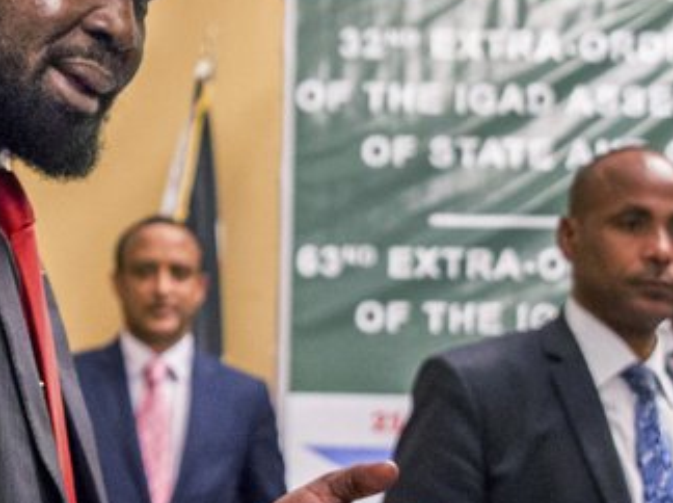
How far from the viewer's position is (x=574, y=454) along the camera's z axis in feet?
14.1

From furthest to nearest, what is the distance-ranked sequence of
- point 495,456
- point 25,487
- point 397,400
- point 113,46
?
1. point 397,400
2. point 495,456
3. point 113,46
4. point 25,487

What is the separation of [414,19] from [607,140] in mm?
702

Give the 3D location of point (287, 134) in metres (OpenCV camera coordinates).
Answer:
(-0.15, -0.36, 6.25)

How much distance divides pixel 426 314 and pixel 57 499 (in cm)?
403

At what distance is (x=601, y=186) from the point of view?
4970mm

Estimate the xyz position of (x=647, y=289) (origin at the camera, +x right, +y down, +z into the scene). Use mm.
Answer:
(705, 87, 4662)

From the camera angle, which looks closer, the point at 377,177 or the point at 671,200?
the point at 671,200

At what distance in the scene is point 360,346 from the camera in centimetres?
619

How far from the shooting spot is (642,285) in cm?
467

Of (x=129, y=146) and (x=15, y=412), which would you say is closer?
(x=15, y=412)

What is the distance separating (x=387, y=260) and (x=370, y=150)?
1.13 feet

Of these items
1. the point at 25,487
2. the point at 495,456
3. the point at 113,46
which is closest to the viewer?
the point at 25,487

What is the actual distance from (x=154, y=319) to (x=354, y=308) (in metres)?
0.71

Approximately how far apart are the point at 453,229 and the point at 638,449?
1.93m

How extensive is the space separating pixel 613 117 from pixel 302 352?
1204 millimetres

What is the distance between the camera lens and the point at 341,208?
247 inches

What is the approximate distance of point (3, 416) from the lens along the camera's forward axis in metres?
2.18

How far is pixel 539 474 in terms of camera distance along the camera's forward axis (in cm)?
427

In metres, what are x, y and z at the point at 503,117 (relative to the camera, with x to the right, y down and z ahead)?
(0.52, -0.41, 6.33)

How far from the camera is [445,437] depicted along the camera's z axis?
425cm

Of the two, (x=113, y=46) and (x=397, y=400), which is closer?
(x=113, y=46)

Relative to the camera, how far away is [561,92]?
6330mm
